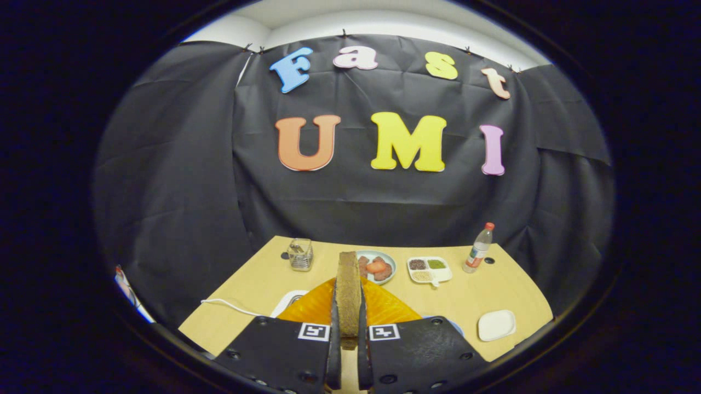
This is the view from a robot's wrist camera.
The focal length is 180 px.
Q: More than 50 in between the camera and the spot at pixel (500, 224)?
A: Nope
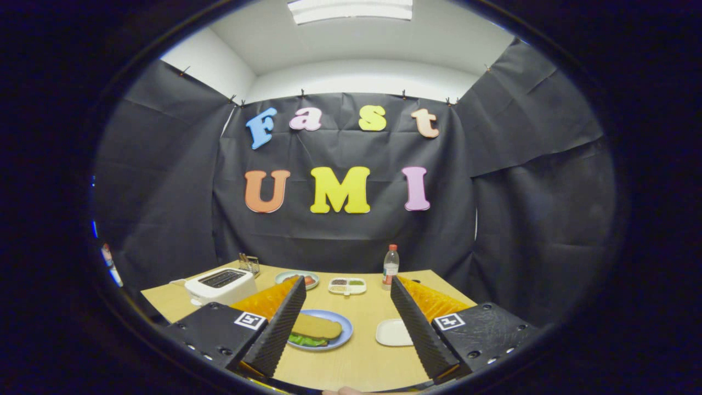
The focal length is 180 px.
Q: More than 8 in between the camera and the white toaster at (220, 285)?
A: Yep
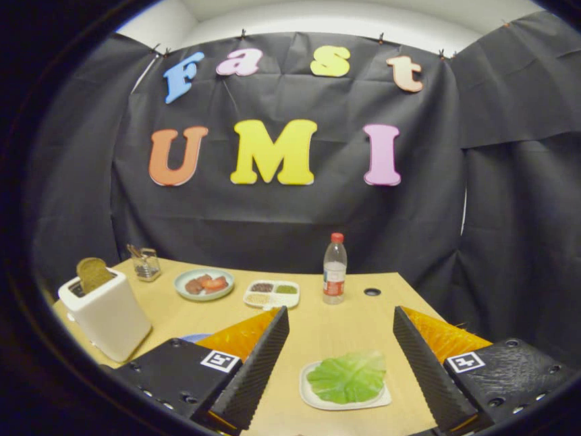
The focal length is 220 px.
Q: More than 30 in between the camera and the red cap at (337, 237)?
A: Nope
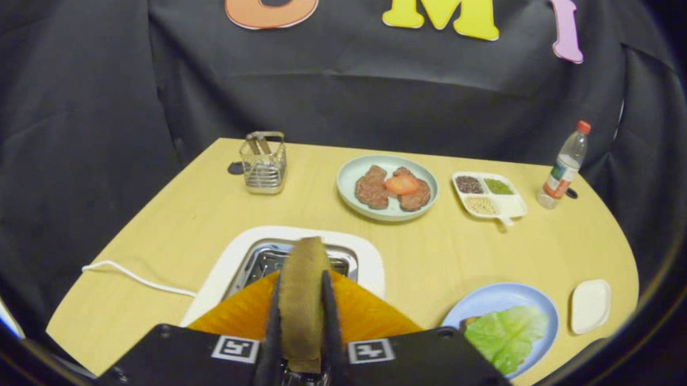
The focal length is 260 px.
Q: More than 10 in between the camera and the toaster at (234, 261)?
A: Nope
